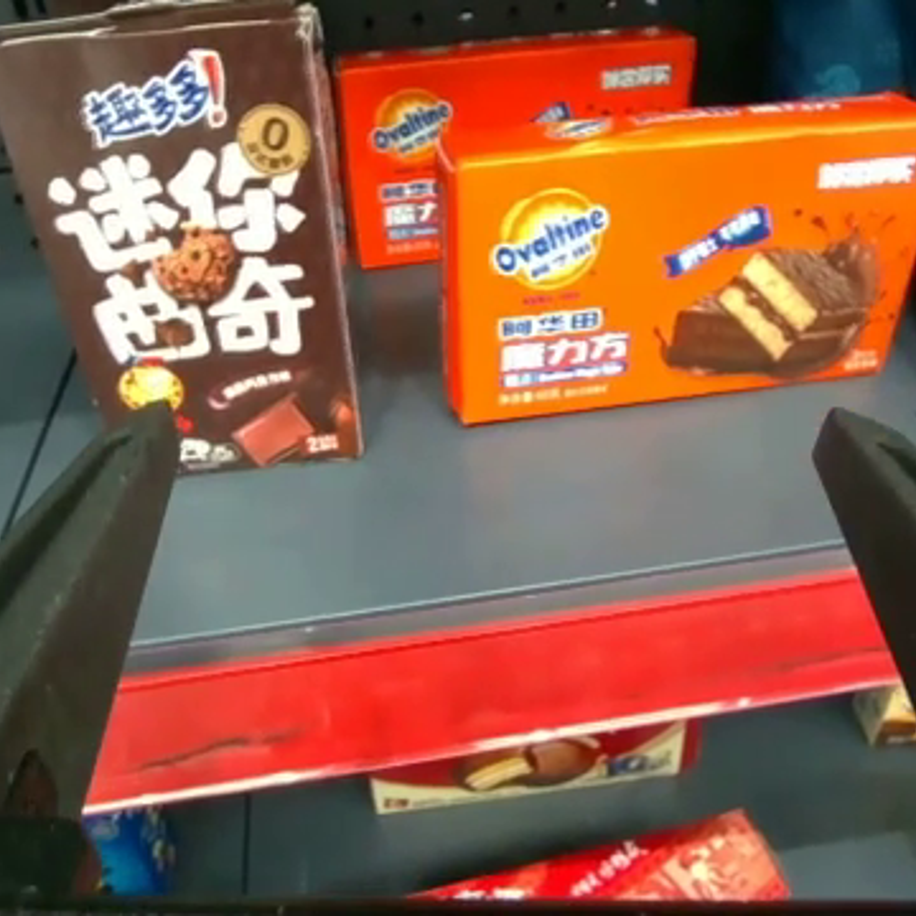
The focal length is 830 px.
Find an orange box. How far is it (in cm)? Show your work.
Position in the image: (683, 242)
Opposite edges: (687, 110), (713, 391)
Size in the image = √((713 - 687)² + (391 - 110)²) = 282 px
Physical size ≈ 10.4 cm
Distance from the camera = focal length × physical size / size in the image = 830 × 10.4 / 282 = 30.6 cm
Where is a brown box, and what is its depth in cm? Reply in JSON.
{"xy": [156, 97], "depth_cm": 22.4}
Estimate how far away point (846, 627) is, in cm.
25.6
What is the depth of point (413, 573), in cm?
25.9
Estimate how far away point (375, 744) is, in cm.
24.6
